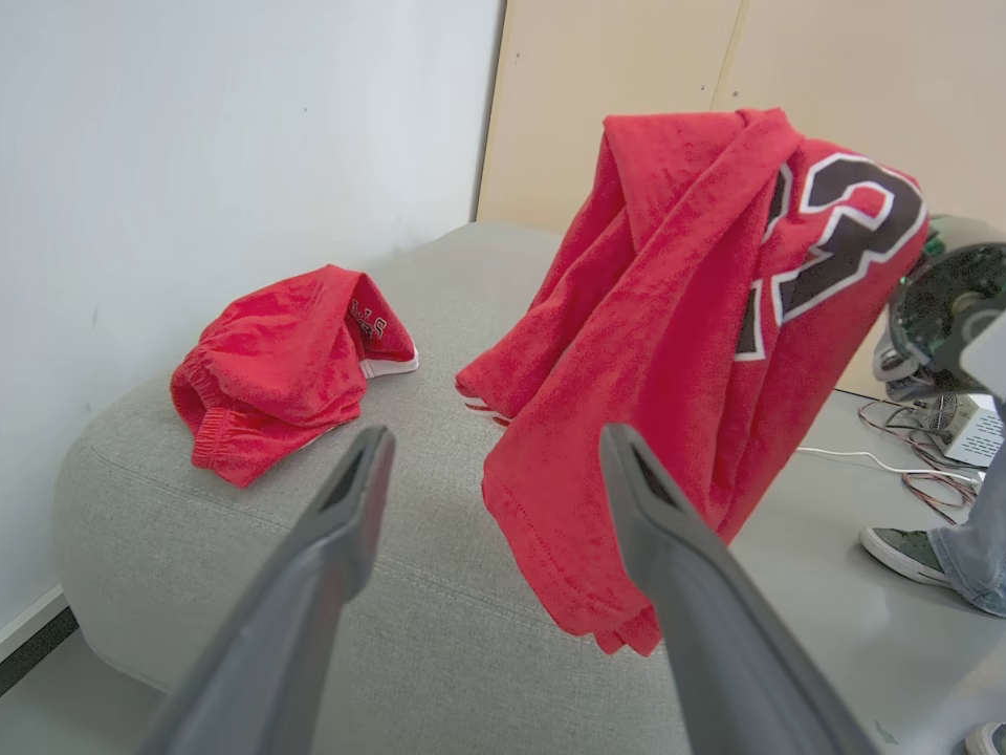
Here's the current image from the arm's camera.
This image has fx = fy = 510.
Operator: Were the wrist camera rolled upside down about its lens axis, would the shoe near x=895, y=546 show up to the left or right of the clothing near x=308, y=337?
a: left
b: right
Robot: a: left
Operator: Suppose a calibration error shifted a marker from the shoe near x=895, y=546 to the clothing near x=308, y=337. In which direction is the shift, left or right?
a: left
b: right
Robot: a: left
